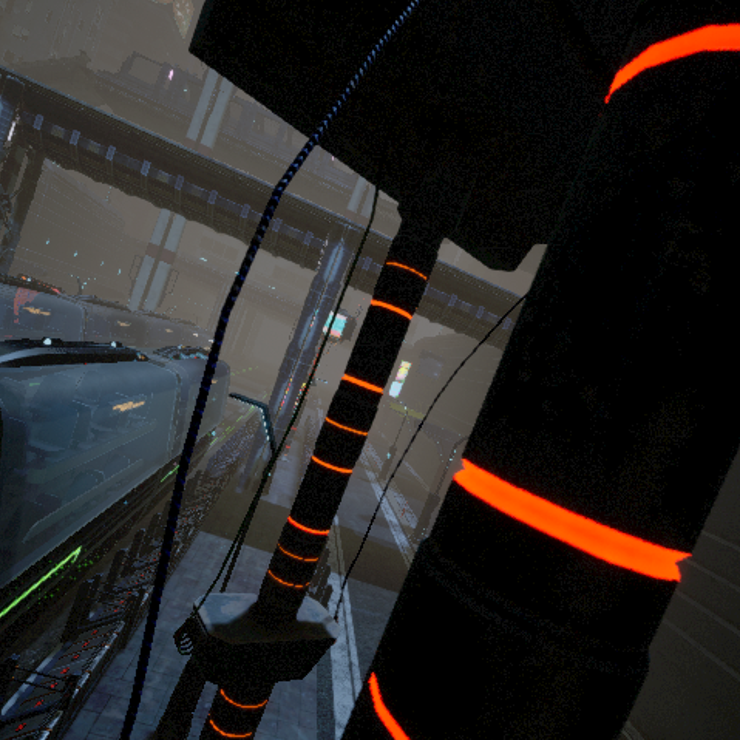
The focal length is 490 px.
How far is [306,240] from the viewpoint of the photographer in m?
21.0

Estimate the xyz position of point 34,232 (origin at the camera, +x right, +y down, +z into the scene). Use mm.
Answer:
(-30502, -12224, 47068)

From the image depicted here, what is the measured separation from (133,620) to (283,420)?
12310 mm

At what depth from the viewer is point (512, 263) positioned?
3978 mm

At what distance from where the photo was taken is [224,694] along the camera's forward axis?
2811mm

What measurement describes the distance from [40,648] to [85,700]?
252 cm

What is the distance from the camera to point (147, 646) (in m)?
0.76

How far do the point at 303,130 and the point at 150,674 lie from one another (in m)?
9.77

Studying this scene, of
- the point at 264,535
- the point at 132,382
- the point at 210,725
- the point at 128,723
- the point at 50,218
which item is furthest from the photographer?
the point at 50,218

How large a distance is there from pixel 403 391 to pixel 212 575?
5109 centimetres

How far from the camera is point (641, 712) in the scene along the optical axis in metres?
13.2

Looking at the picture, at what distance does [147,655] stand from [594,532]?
2.37ft

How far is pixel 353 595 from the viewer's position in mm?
14905

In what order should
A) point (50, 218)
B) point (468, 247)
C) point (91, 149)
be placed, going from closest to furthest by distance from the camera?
point (468, 247) < point (91, 149) < point (50, 218)

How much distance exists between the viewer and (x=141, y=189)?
68.9 feet

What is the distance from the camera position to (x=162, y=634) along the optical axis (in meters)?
9.96

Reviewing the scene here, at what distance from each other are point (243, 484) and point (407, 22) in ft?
67.7

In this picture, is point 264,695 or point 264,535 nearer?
point 264,695

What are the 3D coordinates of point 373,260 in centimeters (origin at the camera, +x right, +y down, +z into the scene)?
(13, -460, 2182)

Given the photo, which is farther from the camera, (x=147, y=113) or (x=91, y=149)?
(x=147, y=113)

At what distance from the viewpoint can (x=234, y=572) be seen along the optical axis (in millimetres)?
13658

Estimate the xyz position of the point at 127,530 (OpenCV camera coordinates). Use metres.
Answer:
(-6.70, 4.48, 13.40)

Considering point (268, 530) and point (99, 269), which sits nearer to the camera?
point (268, 530)
